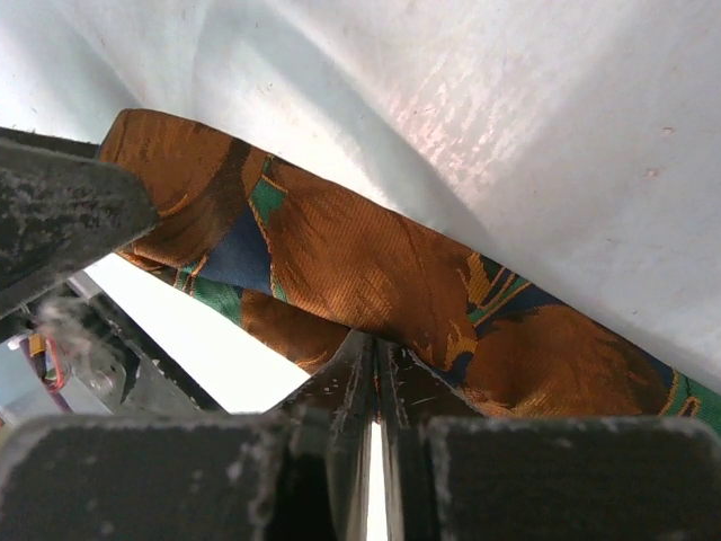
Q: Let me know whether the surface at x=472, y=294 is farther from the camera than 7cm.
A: Yes.
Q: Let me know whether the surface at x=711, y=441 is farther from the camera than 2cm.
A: Yes.
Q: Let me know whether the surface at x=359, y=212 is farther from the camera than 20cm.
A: No.
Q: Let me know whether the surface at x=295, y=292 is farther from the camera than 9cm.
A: Yes.
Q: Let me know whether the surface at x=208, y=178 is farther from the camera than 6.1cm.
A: Yes.
